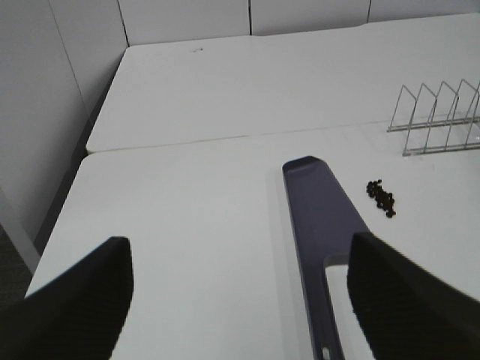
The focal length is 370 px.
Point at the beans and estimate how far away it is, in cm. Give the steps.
Pixel: (382, 198)
Edges: (370, 181), (394, 214)
Span in the image = sqrt((394 - 370)^2 + (214 - 181)^2) = 41 px
Real span: about 6.3 cm
Depth = focal length * real span / span in the image = 370 * 6.3 / 41 = 56.9 cm
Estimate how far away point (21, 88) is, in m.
0.567
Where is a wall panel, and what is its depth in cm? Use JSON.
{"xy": [45, 112], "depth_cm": 62.8}
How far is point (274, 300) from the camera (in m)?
0.433
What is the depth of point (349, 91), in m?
0.769
